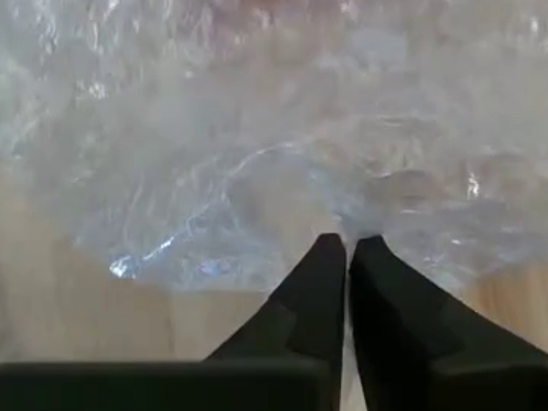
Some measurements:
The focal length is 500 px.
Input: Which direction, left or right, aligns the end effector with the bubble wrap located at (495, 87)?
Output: right
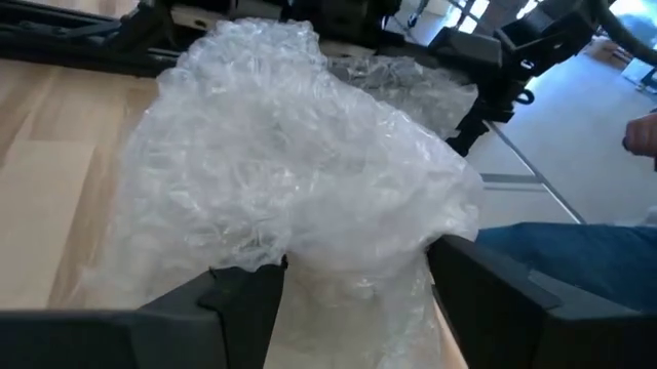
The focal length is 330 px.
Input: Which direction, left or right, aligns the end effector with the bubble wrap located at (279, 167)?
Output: left
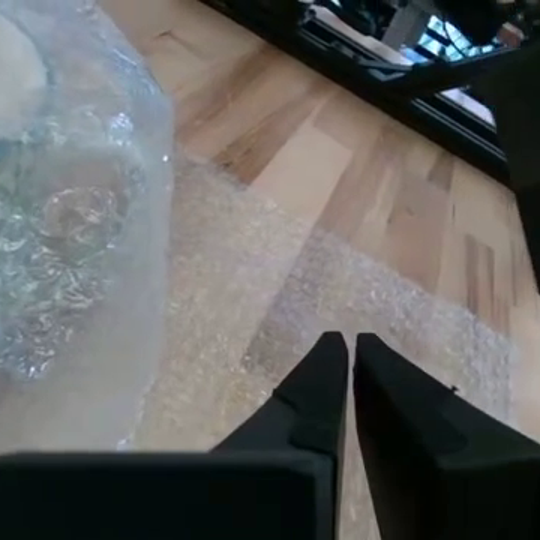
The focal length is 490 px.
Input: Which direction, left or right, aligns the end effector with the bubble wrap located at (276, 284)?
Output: left
